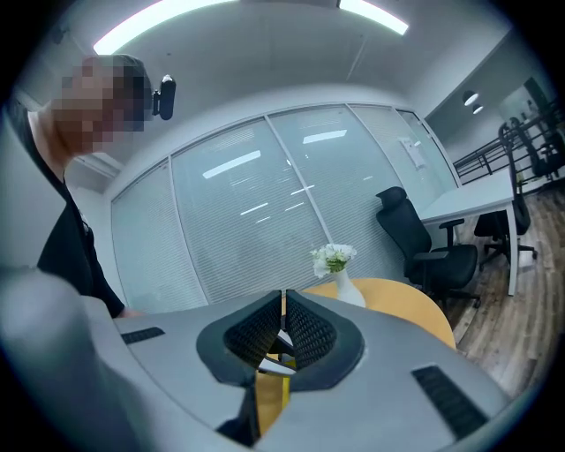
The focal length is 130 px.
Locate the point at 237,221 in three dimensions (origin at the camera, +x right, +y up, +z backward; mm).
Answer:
(-357, 36, -1020)

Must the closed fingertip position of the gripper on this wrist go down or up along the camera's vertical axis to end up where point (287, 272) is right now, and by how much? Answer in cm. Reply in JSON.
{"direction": "down", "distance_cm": 30.4}

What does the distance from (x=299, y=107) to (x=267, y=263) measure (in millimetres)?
1678

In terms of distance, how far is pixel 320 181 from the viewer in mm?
1099

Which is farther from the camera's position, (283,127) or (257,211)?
(283,127)

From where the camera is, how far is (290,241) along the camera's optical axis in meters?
1.02

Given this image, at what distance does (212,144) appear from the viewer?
111.1cm

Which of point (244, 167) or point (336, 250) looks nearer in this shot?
point (336, 250)

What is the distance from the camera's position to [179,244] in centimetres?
96.0

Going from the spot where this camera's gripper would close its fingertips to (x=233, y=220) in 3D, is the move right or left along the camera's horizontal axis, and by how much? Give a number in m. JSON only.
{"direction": "left", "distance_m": 0.387}

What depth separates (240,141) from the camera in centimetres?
112.5

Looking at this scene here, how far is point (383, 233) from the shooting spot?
1.07 meters

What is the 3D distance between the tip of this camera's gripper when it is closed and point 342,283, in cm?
41.9

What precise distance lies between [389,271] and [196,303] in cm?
173.4

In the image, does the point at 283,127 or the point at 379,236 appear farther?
the point at 283,127

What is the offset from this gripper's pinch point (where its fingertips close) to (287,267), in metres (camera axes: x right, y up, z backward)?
(0.038, -0.263, -0.885)

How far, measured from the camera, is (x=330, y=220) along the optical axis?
1055 mm

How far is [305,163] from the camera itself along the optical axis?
3.662ft

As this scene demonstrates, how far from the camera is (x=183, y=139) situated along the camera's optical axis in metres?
1.10

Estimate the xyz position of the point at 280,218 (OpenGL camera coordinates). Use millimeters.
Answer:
(-23, 56, -1038)

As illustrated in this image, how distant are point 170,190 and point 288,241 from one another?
1.19m

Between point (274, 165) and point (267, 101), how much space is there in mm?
933

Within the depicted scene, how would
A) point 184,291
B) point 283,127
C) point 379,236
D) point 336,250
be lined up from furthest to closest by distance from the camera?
point 283,127, point 379,236, point 184,291, point 336,250

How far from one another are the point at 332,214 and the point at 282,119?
111.3cm

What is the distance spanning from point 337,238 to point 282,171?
0.72 m

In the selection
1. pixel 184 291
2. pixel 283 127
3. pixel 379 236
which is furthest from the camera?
pixel 283 127

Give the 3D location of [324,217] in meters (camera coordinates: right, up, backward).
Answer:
(0.335, 0.066, -1.055)
